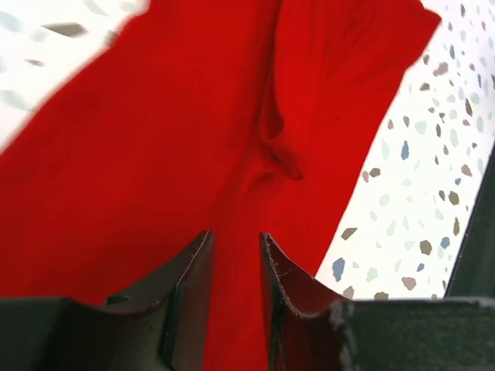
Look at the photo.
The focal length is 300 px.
**Question:** Would the hand remain short of the red cloth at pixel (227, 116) following a 0.04 m forward move along its axis? Write 1 for yes and 0 for no.
**Answer:** 1

